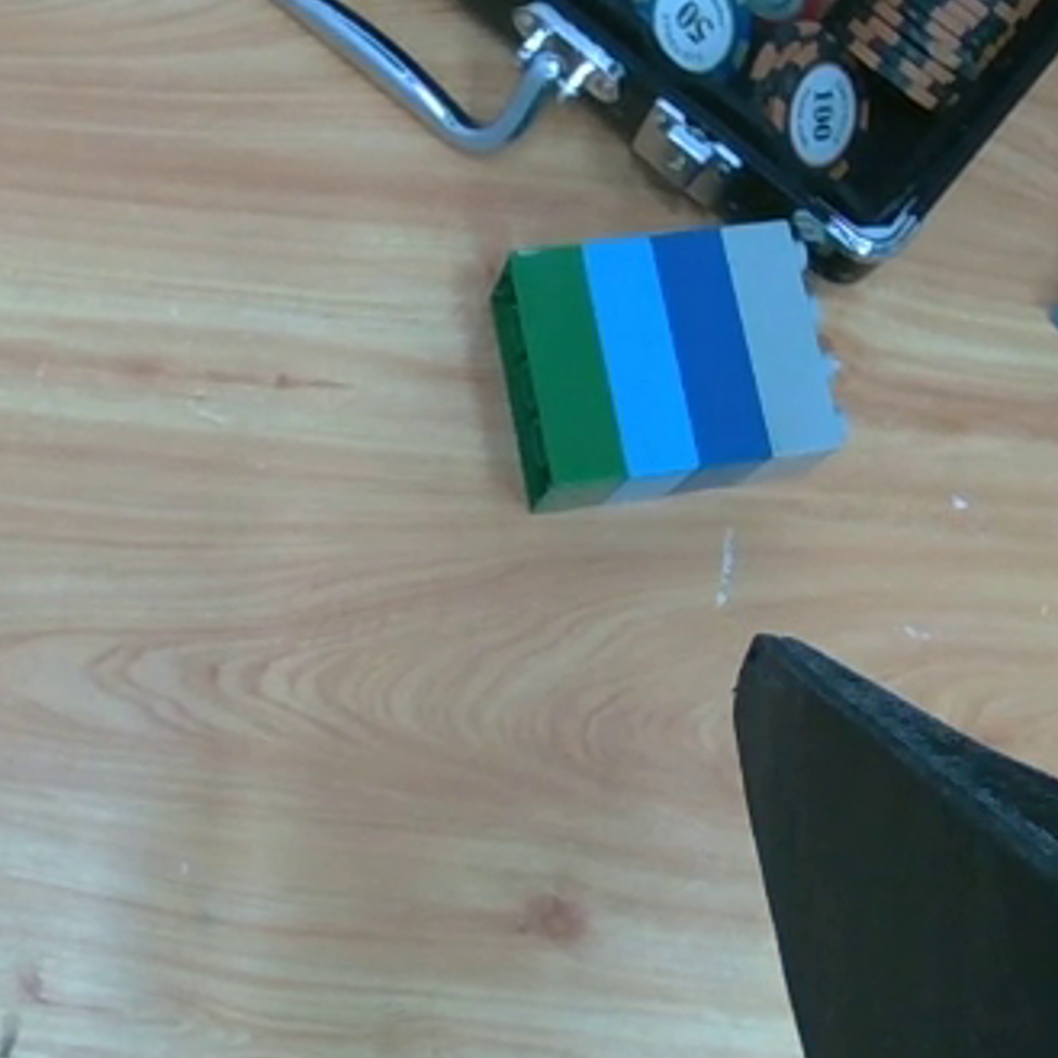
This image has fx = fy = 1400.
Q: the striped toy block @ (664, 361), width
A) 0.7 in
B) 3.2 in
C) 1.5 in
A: B)
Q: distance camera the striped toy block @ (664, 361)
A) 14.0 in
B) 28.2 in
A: A)
